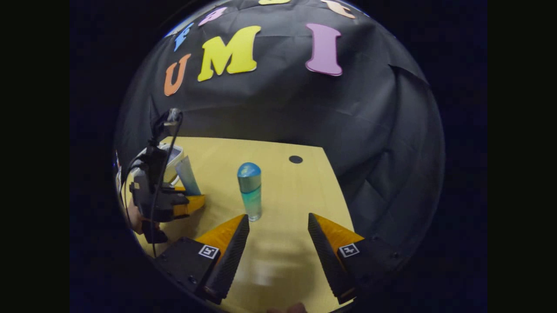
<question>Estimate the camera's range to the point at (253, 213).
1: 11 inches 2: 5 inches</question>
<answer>1</answer>
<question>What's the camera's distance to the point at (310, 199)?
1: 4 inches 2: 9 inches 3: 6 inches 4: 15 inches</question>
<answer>4</answer>
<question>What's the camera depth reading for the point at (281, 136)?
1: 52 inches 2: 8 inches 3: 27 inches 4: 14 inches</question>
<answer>3</answer>
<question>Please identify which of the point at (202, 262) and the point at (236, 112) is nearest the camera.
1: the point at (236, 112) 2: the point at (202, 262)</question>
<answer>2</answer>
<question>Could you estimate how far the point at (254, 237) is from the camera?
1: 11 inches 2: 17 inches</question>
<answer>1</answer>
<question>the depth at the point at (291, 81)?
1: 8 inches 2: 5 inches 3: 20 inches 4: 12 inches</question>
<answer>3</answer>
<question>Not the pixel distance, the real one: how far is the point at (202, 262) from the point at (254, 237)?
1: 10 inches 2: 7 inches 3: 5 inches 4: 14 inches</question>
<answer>1</answer>
